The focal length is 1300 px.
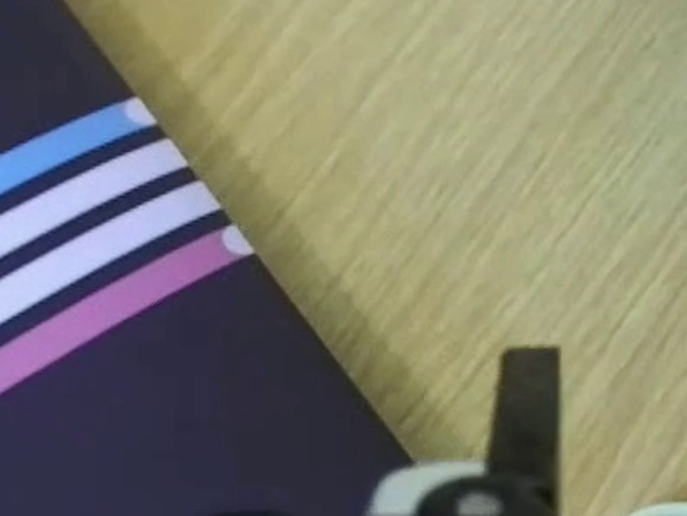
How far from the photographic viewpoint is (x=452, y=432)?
0.275 meters

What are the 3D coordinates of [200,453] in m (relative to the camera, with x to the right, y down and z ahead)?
(-0.027, 0.038, 0.263)

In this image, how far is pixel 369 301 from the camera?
0.956 ft

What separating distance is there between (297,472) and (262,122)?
3.69 inches

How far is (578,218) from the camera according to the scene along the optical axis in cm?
30.0

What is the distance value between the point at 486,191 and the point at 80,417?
10.3 centimetres

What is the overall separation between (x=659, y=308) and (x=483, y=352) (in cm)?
4.2

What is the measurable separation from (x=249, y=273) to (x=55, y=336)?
40mm

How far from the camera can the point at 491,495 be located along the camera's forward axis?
0.120 m

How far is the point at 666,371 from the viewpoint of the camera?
0.280 meters

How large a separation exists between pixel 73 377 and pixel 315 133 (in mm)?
83

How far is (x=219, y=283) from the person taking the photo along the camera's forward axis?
281 millimetres

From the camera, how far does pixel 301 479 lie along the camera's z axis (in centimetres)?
25.9

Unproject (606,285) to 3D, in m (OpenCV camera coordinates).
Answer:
(0.060, 0.006, 0.291)

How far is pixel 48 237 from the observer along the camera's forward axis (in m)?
0.287

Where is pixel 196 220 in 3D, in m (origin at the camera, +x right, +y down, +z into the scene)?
(-0.030, -0.008, 0.288)

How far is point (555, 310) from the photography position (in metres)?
0.288
